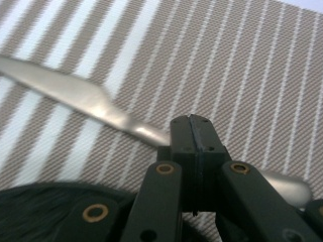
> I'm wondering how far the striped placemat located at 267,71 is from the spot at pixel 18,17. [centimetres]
18.1 cm
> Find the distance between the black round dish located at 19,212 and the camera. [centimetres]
10.7 cm
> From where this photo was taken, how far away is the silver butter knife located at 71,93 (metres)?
0.142 m
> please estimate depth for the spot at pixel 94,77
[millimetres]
147 mm
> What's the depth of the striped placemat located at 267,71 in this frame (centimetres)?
14.6 cm
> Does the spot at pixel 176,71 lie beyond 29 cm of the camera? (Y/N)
N
